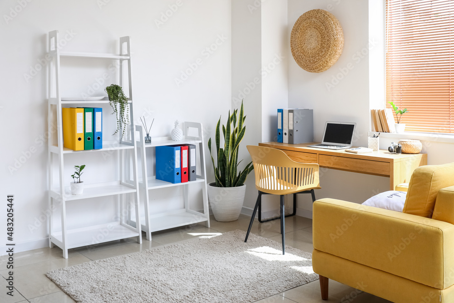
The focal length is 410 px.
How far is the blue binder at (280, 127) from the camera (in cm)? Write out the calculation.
Opposite edges: (280, 108), (280, 142)
Physical size: about 33.3 cm
Size in the image = 142 - 108 = 34 px
Depth = focal length * physical size / size in the image = 410 * 33.3 / 34 = 401.6 cm
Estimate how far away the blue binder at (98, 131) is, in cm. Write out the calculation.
Opposite edges: (97, 107), (97, 149)
Physical size: about 31.8 cm
Size in the image = 149 - 107 = 42 px
Depth = focal length * physical size / size in the image = 410 * 31.8 / 42 = 310.4 cm
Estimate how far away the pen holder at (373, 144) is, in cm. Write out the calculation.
Opposite edges: (373, 137), (373, 151)
Physical size: about 11.6 cm
Size in the image = 151 - 137 = 14 px
Depth = focal length * physical size / size in the image = 410 * 11.6 / 14 = 339.7 cm
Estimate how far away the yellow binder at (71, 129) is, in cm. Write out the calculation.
Opposite edges: (72, 107), (73, 150)
Physical size: about 32.0 cm
Size in the image = sqrt((73 - 72)^2 + (150 - 107)^2) = 43 px
Depth = focal length * physical size / size in the image = 410 * 32.0 / 43 = 305.1 cm
